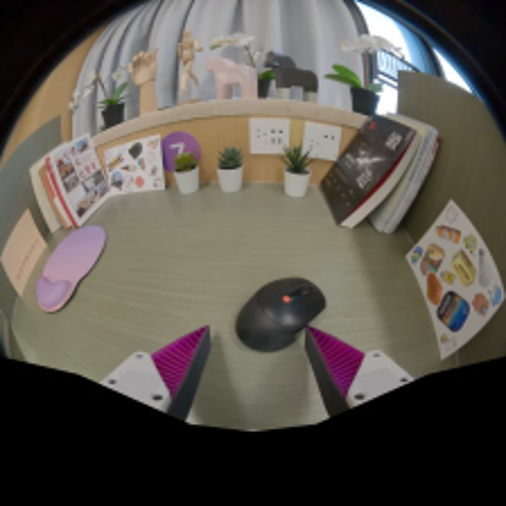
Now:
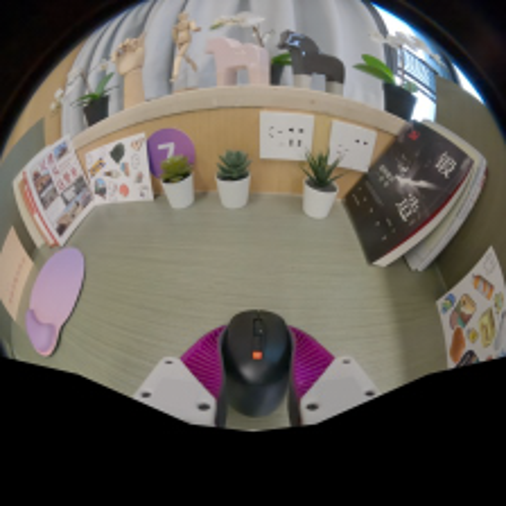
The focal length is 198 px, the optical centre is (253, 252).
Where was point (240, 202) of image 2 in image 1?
[236, 187]
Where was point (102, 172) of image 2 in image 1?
[120, 167]
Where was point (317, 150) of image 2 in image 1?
[293, 144]
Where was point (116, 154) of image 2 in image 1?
[134, 151]
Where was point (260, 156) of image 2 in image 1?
[250, 152]
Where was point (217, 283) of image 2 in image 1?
[218, 237]
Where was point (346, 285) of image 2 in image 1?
[317, 238]
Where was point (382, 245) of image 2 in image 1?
[346, 209]
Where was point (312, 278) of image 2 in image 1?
[290, 233]
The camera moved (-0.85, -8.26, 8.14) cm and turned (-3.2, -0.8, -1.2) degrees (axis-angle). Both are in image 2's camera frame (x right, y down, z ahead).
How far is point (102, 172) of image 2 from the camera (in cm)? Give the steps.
In image 1: (120, 167)
Lens distortion: too large to triangulate
Estimated depth ≈ 33.5 cm
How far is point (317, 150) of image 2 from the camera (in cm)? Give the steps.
In image 1: (293, 144)
Lens distortion: too large to triangulate
Estimated depth ≈ 29.9 cm
